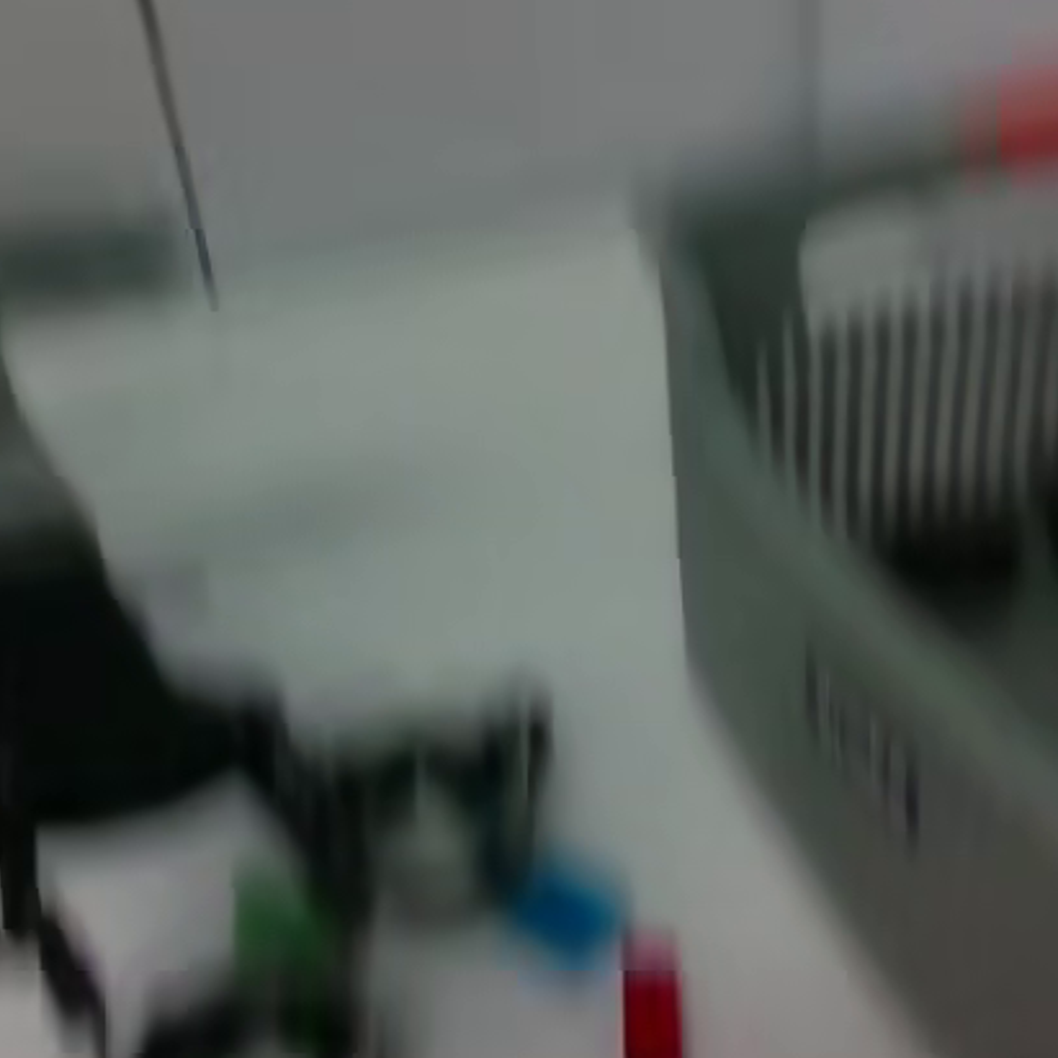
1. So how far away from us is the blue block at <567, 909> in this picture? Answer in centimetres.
51.8 centimetres
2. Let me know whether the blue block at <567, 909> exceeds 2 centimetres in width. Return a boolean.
true
